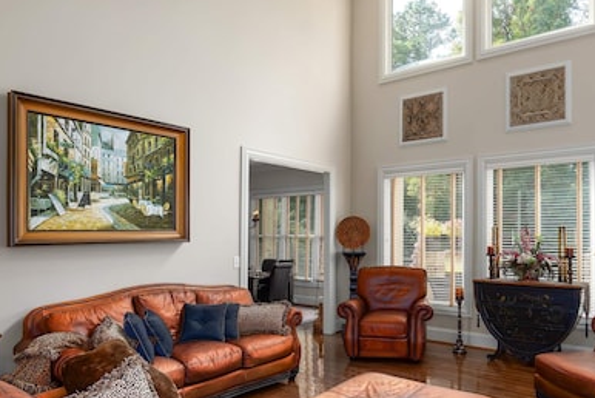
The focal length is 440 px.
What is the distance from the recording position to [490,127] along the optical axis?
207 inches

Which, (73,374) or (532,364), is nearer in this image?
(73,374)

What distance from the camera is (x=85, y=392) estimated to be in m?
1.76

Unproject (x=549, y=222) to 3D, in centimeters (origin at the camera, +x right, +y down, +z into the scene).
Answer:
(293, 28, 479)

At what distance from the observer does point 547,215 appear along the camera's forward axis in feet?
15.8

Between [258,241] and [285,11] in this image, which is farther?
[258,241]

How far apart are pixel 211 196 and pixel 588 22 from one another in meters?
4.57

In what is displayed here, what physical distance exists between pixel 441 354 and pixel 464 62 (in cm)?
364

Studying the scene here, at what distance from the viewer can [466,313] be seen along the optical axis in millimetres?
5303

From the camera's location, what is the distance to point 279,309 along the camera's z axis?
4.19 meters

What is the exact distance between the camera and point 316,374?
4.35m

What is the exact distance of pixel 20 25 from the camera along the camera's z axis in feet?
11.9

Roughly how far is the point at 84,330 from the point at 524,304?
3984 millimetres

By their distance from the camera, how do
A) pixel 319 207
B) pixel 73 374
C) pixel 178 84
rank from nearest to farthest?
1. pixel 73 374
2. pixel 178 84
3. pixel 319 207

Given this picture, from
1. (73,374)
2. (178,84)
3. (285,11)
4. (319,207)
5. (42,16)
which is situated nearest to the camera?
(73,374)

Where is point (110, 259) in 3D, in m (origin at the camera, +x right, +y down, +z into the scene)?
(-1.56, 0.53, 4.04)

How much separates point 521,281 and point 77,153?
4311 millimetres

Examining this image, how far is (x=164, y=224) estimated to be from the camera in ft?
14.3

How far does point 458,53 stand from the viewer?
5.74 meters

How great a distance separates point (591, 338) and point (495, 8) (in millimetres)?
4112

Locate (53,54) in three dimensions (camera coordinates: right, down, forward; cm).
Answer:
(-185, -110, 379)

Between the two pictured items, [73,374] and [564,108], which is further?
[564,108]

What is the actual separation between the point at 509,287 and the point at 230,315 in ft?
9.41
